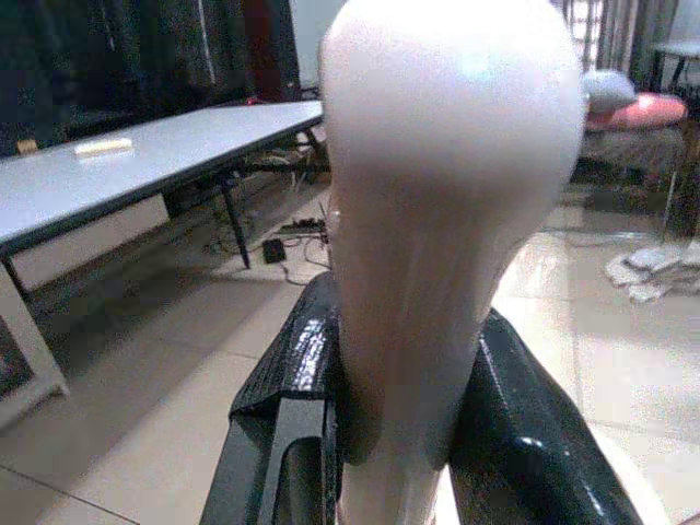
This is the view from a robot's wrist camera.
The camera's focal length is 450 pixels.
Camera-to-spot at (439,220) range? roughly 5.4 centimetres
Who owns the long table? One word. Unknown
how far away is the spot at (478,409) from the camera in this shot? roughly 6.5 centimetres
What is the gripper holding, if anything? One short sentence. It is holding a pale, smooth object with a rounded, wider top.
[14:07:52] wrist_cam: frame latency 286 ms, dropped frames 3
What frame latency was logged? 286 ms
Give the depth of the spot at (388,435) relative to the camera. roughly 6.6 centimetres
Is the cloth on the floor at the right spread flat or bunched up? Bunched up in a pile
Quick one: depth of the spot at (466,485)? roughly 6.7 centimetres
